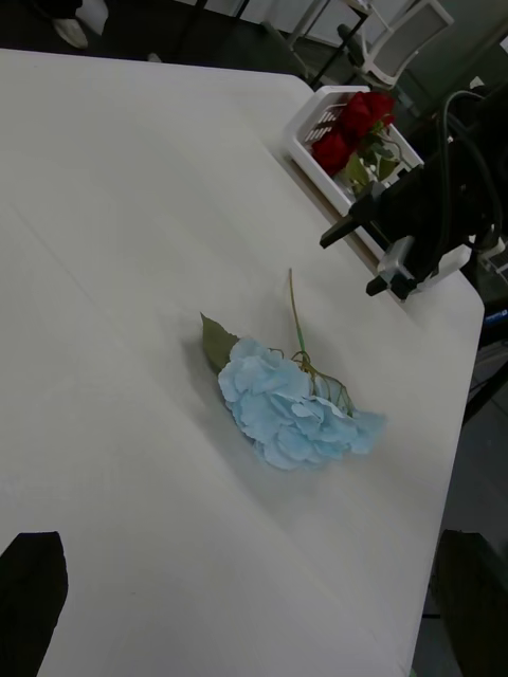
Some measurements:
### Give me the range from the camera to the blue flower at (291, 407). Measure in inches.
14.0 inches

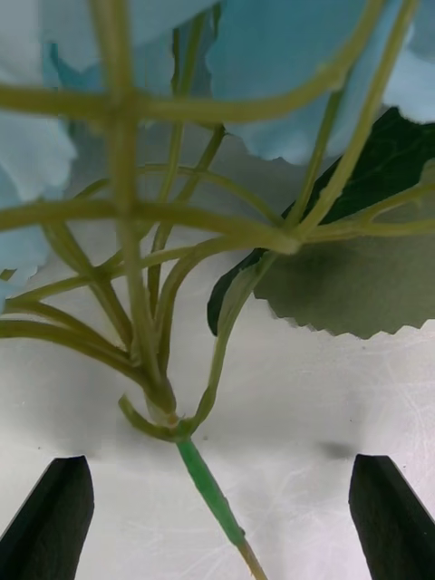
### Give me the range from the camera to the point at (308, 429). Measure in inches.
4.3 inches

